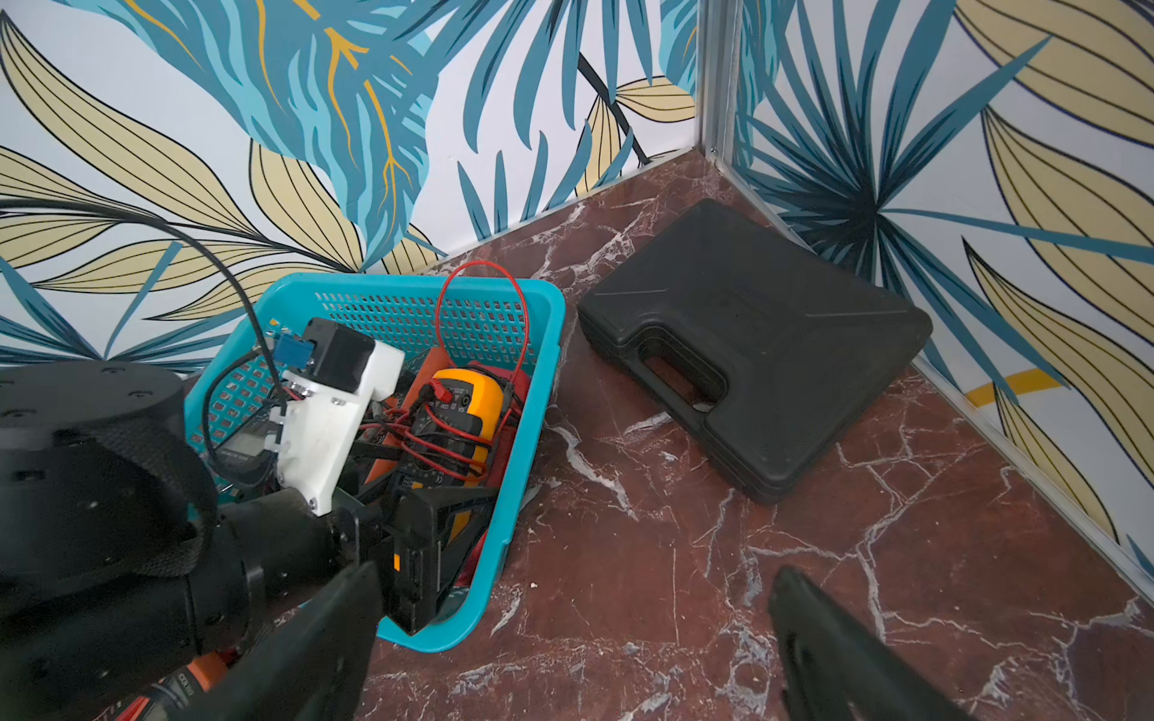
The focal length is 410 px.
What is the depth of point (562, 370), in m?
0.438
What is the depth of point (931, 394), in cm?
34.3
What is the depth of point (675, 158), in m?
0.574
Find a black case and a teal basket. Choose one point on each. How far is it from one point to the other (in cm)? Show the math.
Black case: at (791, 341), depth ≈ 32.5 cm
Teal basket: at (382, 306), depth ≈ 43.4 cm
Offset across the image ≈ 37.9 cm
Depth offset = 43.4 - 32.5 = 10.9 cm
Straight-line distance = sqrt(offset across the image^2 + depth offset^2) = sqrt(37.9^2 + 10.9^2) = 39.4 cm
